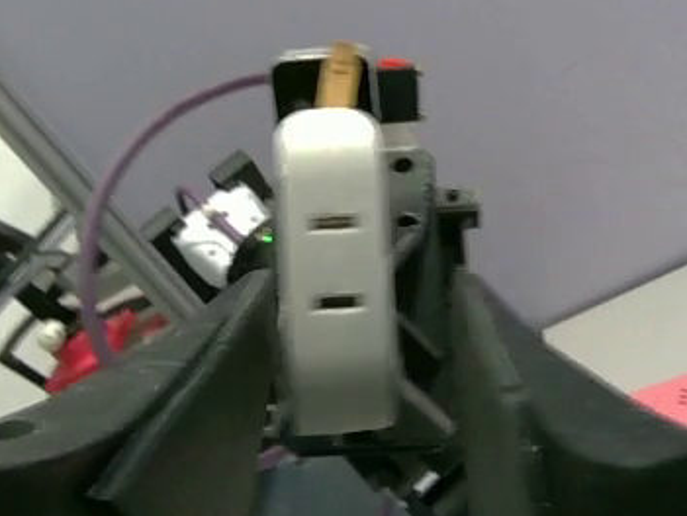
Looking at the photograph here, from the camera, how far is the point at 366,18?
69.4 cm

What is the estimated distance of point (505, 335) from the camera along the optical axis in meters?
0.107

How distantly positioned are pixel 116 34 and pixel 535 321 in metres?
0.533

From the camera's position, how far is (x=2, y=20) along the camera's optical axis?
2.367 ft

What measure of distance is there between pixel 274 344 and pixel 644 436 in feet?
0.261

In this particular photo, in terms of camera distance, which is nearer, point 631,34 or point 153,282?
point 631,34

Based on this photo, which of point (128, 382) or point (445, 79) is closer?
point (128, 382)

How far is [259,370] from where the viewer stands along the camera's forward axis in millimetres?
126

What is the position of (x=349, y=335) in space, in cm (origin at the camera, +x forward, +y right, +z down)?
(12.7, 0.1, 1.2)

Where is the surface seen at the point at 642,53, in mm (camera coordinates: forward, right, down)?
(690, 280, -191)

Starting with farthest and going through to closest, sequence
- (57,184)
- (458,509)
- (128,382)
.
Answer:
(57,184), (458,509), (128,382)

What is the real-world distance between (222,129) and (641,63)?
0.411 meters

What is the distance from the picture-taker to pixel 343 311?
0.127 m

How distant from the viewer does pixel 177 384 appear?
93 millimetres

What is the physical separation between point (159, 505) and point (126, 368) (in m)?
0.025

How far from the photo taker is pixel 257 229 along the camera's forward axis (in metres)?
0.379

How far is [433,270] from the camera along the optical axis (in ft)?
0.845

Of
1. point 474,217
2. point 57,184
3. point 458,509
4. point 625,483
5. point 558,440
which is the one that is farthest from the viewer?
point 57,184

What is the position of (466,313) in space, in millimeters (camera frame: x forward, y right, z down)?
(119, 19, 8)

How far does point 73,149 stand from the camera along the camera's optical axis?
2.584 ft

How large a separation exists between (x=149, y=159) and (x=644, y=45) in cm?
50.0

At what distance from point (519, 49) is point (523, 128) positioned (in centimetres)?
8.0

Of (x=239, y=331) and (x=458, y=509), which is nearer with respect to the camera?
(x=239, y=331)
